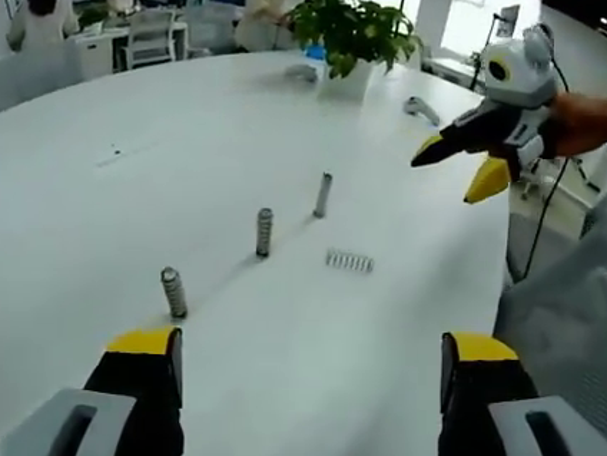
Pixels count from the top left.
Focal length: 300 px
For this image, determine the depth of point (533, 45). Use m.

0.184 m

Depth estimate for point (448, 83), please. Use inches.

60.6 in

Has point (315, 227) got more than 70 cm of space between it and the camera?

no

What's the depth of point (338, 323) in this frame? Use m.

0.268 m

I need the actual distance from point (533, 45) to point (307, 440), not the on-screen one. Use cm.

38.9 cm

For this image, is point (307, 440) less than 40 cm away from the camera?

yes

